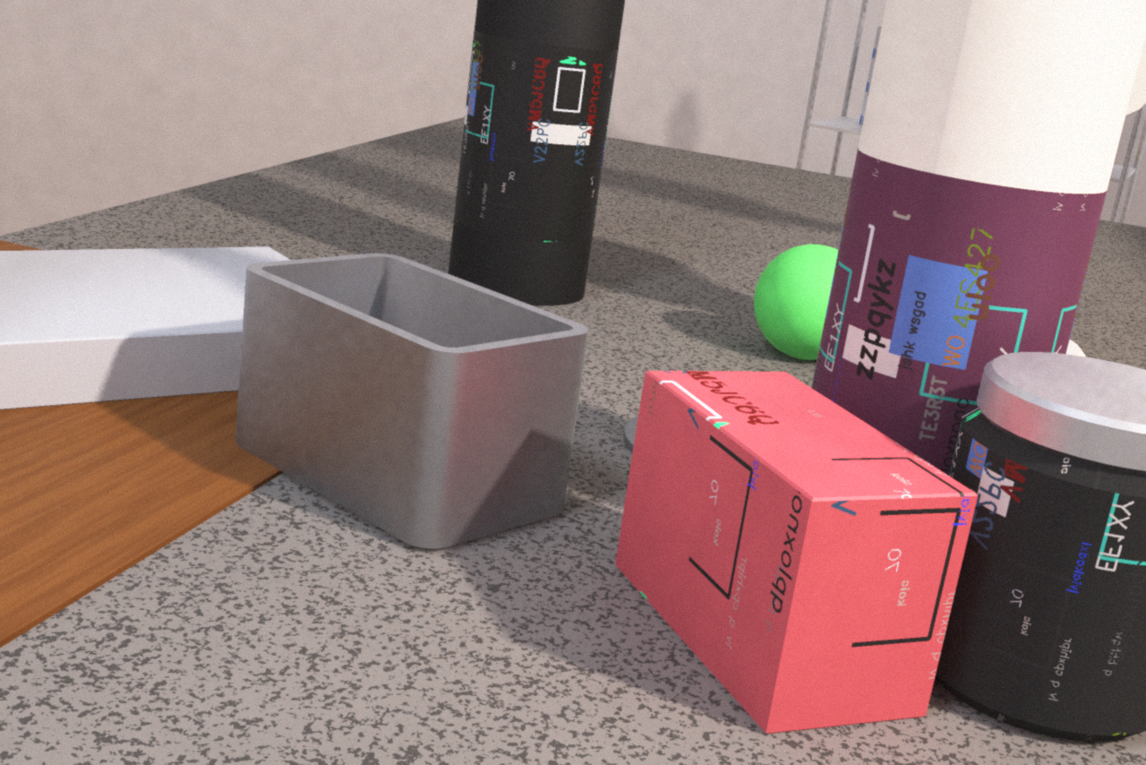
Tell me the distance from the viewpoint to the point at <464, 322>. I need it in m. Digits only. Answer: 0.567
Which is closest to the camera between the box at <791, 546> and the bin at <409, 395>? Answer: box
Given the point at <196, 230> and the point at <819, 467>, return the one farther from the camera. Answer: point at <196, 230>
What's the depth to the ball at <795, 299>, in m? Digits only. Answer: 0.776
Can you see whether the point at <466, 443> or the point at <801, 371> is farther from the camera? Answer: point at <801, 371>
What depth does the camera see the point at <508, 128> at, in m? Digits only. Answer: 0.817
